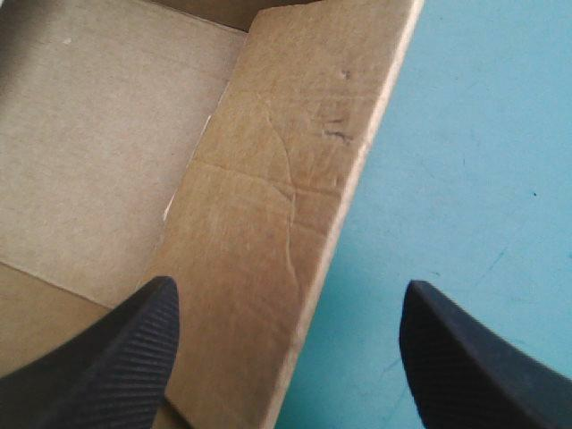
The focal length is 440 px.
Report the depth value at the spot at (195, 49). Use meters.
0.262
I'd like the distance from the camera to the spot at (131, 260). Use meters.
0.244
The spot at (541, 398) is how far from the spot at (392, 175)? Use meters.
0.192
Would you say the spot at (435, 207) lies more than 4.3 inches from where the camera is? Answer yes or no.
Yes
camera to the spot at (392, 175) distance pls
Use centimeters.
25.5
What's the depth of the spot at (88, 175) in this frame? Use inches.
9.9
